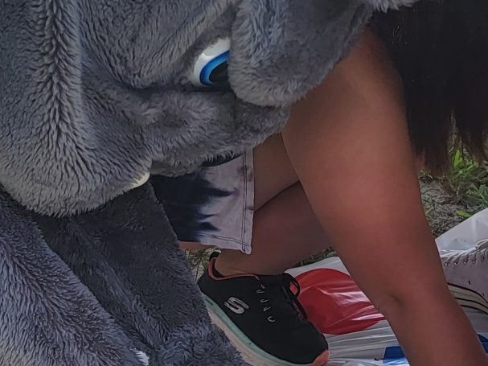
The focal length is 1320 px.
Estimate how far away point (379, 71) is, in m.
1.476
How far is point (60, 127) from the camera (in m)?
1.087
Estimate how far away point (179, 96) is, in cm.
113.1
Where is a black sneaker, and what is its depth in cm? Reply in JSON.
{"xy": [264, 320], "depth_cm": 193.7}
